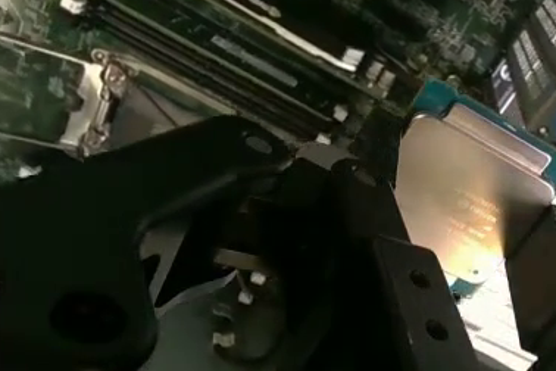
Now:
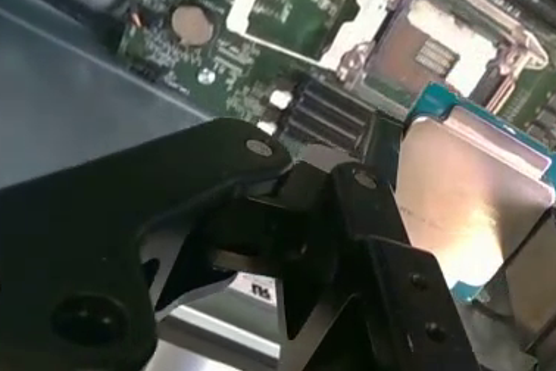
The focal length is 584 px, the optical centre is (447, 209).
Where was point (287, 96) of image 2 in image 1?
[34, 172]
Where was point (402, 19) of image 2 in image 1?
[127, 107]
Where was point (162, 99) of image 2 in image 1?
out of view
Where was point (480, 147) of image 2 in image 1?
moved
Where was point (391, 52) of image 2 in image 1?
[125, 133]
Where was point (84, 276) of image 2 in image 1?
on the gripper
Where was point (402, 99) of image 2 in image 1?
hidden
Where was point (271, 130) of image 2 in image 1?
hidden
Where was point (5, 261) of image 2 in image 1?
on the gripper
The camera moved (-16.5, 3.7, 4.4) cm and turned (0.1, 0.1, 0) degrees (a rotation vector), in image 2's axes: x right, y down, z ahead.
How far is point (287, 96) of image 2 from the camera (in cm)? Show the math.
Match in image 1: (34, 172)
Lens distortion: small
Without the rotation = (34, 172) rotated by (-0.1, -0.1, 0) degrees = (33, 173)
Parallax in x = 33 - 287 = -254 px
Pixels from centre = 33 - 447 = -414 px
Depth = (focal length × move right - pixels from centre × move ahead) / parallax = (584 × (-16.5) - (-414) × 4.4) / (-254) = (-9636 - (-1821.6)) / (-254) = -7814.4 / (-254) = 30.8 cm
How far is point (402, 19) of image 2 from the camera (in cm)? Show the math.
Match in image 1: (127, 107)
Lens distortion: small
Without the rotation = (127, 107) rotated by (-0.1, -0.1, 0) degrees = (126, 108)
Parallax in x = 126 - 402 = -276 px
Pixels from centre = 126 - 447 = -321 px
Depth = (focal length × move right - pixels from centre × move ahead) / parallax = (584 × (-16.5) - (-321) × 4.4) / (-276) = (-9636 - (-1412.4)) / (-276) = -8223.6 / (-276) = 29.8 cm
